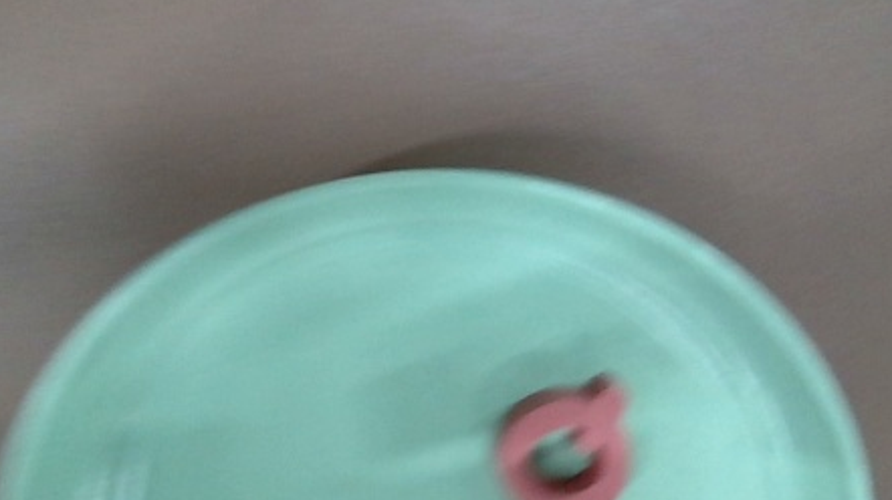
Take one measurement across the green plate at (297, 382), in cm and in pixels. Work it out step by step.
Actual size ≈ 18.1 cm
Edges: (7, 448), (860, 448)
Size in pixels = 860 - 7 = 853 px
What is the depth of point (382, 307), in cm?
18.1
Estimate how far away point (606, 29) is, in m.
0.173
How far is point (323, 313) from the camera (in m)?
0.181
